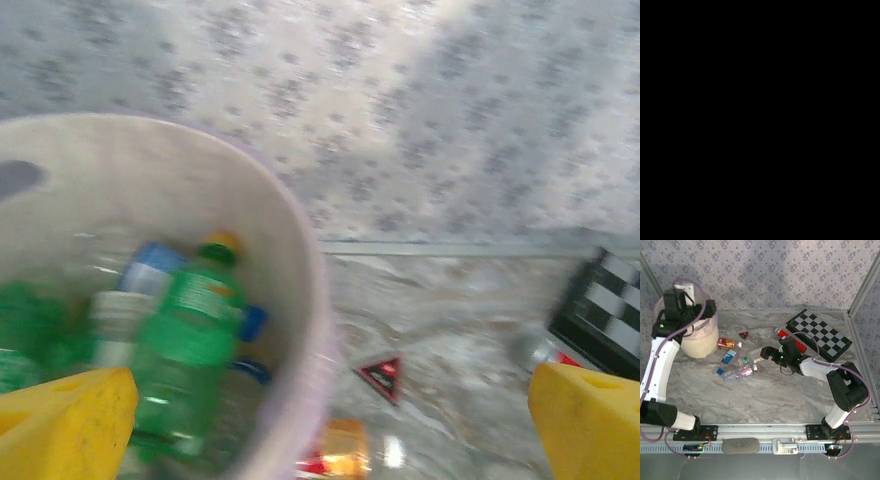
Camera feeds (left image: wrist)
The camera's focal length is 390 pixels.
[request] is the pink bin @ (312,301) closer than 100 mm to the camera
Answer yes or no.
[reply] no
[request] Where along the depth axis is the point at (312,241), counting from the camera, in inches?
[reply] 8.6 in
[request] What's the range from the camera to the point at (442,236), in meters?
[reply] 0.643 m
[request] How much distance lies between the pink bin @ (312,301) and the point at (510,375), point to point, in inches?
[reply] 16.8 in
